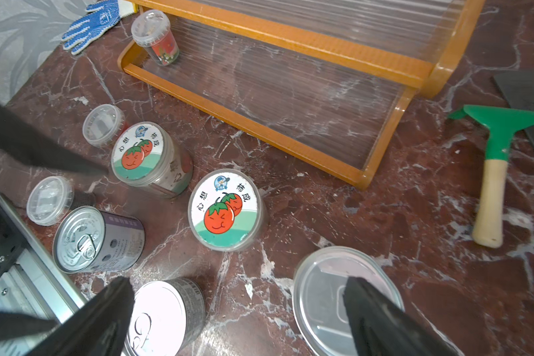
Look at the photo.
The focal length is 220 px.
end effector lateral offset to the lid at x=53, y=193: Left 11 inches.
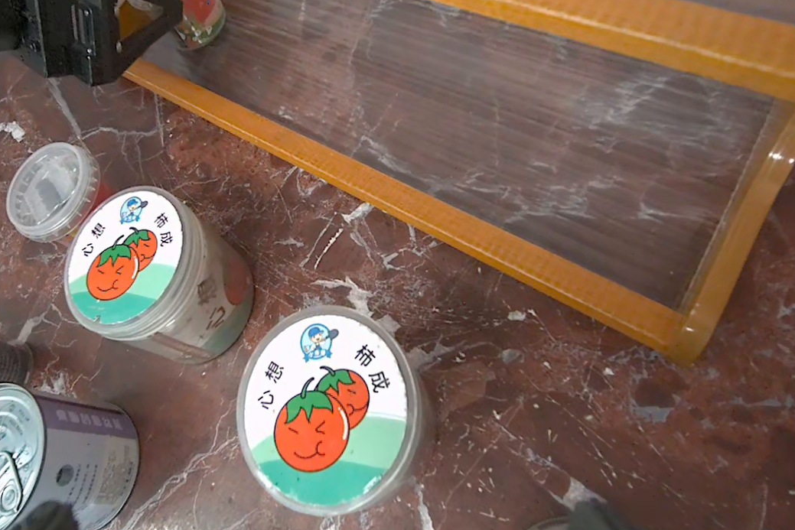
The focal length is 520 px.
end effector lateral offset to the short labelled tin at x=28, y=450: Left 6 inches.
